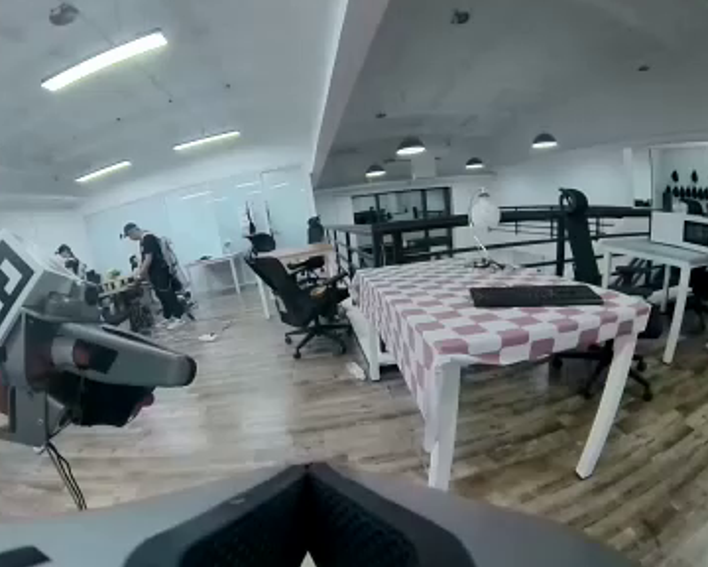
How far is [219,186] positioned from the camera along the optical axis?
5.638 meters

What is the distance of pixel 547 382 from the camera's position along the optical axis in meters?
1.750

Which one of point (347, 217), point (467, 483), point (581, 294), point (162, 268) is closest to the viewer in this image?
point (581, 294)

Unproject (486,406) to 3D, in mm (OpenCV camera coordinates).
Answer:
(803, 703, 1620)

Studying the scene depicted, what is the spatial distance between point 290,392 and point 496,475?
55.17 inches

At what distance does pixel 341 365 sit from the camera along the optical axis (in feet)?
7.579

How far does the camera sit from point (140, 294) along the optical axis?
3853 millimetres

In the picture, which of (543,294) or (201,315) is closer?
(543,294)

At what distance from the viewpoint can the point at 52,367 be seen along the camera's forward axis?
0.510 feet

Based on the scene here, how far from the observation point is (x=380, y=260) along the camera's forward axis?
6.812ft

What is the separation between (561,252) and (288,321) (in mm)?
2392

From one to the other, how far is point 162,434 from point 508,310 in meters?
2.048

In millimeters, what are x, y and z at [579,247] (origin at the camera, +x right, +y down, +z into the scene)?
(1358, -246, 1626)

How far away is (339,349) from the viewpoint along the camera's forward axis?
2.616m

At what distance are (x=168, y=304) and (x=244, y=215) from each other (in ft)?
8.447

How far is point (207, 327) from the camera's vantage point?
3659 mm

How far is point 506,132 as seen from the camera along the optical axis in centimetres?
667.4

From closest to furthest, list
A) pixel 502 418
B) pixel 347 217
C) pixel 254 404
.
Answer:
pixel 502 418, pixel 254 404, pixel 347 217

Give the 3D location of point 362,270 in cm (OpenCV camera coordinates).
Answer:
(5.6, -8.1, 188.3)

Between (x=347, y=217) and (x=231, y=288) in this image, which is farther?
(x=347, y=217)

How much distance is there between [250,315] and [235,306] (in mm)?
756

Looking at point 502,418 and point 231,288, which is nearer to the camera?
point 502,418

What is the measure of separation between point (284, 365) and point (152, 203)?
530.3cm
